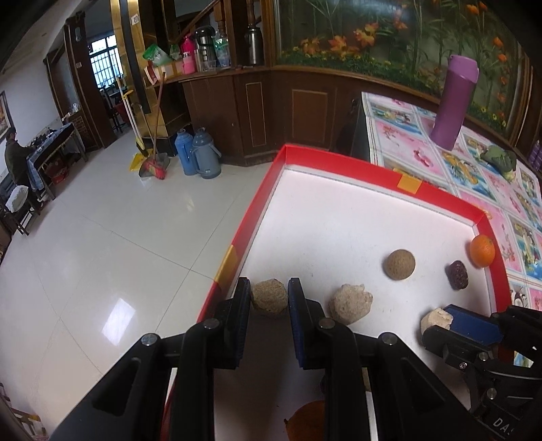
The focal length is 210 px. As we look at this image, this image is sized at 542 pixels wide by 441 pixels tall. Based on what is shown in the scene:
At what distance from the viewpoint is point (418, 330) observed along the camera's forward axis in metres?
0.106

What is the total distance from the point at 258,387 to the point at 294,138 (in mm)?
1479

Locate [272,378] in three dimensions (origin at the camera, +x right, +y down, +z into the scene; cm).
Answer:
(0.2, 8.4, 9.7)

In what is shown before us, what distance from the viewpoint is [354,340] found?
0.209 ft

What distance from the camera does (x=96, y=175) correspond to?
1.800 meters

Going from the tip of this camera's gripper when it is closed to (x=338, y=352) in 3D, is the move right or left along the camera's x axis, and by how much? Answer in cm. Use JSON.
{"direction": "right", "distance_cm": 2.4}

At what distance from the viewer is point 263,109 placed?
1.227 m

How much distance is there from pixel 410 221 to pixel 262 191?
0.142 m

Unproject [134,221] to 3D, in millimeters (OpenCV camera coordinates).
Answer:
(-956, -58, 1270)

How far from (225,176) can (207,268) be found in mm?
755

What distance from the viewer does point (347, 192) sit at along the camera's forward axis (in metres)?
0.187

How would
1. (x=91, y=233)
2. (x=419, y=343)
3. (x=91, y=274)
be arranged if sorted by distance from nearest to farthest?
(x=419, y=343)
(x=91, y=274)
(x=91, y=233)

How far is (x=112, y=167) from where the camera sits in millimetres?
1839

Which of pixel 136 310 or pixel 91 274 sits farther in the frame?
pixel 91 274

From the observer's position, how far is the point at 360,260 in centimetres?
14.4

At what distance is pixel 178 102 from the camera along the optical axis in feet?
4.974

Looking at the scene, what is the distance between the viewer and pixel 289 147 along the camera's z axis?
0.614 ft

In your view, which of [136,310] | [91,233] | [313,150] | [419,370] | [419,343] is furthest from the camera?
[91,233]

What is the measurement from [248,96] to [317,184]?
48.61 inches

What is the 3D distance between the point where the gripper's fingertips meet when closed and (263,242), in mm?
35

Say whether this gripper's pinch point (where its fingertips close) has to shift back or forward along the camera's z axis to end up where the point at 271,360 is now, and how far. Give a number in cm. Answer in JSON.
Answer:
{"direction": "back", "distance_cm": 2.7}

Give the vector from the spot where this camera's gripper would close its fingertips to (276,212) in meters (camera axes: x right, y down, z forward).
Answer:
(0.006, -0.049, 0.042)

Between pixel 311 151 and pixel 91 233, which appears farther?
pixel 91 233

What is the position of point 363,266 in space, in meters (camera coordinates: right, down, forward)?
(0.069, 0.027, 0.141)

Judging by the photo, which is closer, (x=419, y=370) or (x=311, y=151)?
(x=419, y=370)

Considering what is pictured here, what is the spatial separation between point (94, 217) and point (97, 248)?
414 millimetres

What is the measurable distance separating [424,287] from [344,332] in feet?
0.363
